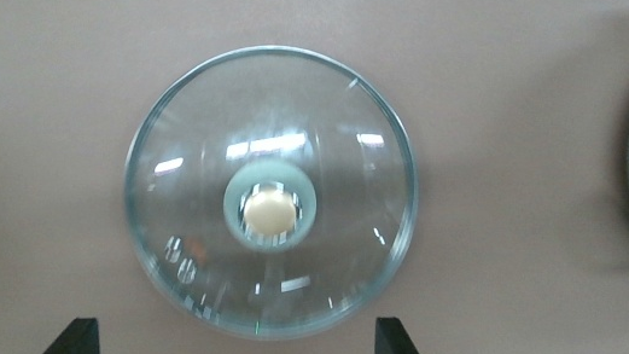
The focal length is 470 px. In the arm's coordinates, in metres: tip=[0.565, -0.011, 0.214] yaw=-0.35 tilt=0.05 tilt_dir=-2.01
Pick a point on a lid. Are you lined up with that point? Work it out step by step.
Lid: pixel (271, 207)
Going straight down, the gripper lands at: (254, 206)
Offset right in the picture ≈ 0.012 m
Offset up in the picture ≈ 0.000 m
Picture right, in the arm's axes = (cos(yaw), sin(yaw)) = (cos(-0.35), sin(-0.35)) = (0.939, -0.343)
Picture up, in the arm's axes = (-sin(yaw), cos(yaw)) = (0.343, 0.939)
Move = offset right · picture right + offset up · picture up = 0.012 · (0.939, -0.343) + 0.000 · (0.343, 0.939) = (0.011, -0.004) m
Goal = tip + move = (0.565, -0.011) + (0.011, -0.004) = (0.576, -0.015) m
Distance to move = √(0.011² + (-0.004)²) = 0.012 m
Lined up (within 0.02 m)? 0.012 < 0.02, so yes
